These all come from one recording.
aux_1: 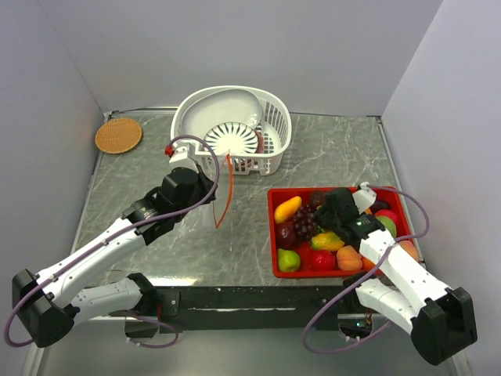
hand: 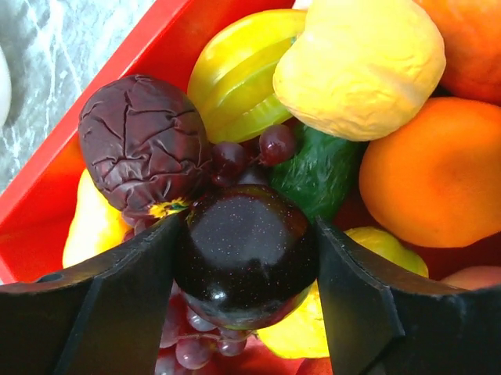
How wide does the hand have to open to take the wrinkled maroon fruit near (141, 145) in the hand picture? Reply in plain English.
57 mm, roughly.
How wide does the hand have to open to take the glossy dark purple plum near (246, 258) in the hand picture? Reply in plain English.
60 mm or so.
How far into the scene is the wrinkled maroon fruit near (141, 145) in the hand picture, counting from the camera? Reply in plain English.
I'd estimate 133 mm.
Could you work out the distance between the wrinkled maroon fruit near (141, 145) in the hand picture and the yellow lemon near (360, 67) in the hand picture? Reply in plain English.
93 mm or so.
